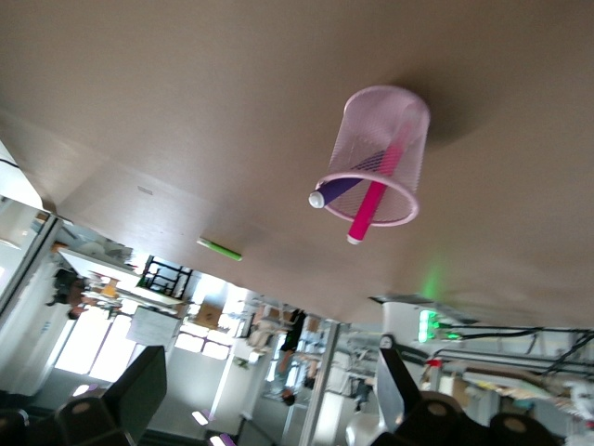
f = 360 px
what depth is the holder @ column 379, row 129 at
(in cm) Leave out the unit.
30.3

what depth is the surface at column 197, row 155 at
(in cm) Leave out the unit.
53.3

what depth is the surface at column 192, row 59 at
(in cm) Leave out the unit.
35.2

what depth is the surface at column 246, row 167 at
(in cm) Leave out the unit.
52.3

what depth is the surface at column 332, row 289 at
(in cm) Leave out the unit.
105.6

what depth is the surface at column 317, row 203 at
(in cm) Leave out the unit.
29.6

